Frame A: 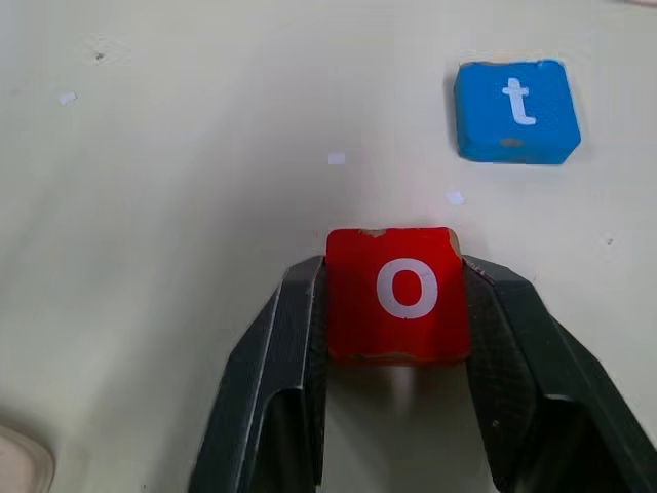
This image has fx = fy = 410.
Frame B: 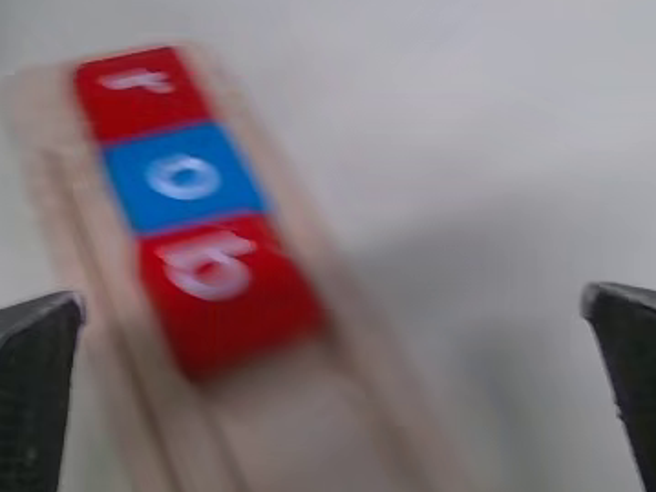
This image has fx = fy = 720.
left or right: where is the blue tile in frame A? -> right
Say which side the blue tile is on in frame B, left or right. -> left
